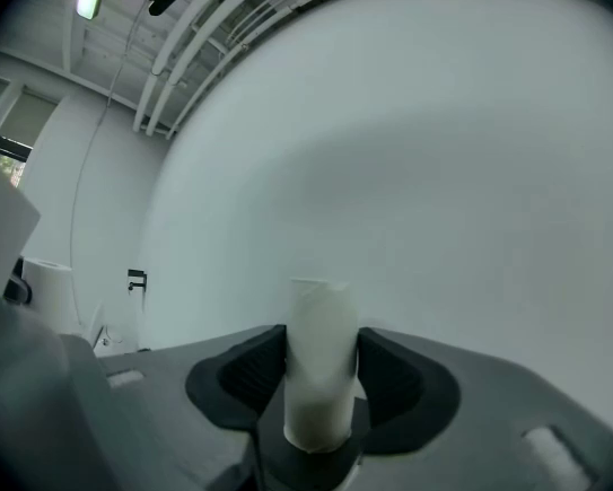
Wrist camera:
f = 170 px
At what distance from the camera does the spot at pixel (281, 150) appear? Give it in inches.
8.7
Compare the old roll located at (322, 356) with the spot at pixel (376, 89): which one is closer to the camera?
old roll located at (322, 356)
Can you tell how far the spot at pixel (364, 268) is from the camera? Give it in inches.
5.1
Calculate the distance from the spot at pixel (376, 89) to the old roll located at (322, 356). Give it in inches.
10.7
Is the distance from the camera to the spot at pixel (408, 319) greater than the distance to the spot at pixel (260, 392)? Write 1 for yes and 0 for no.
1
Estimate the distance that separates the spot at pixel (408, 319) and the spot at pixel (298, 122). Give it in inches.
10.7
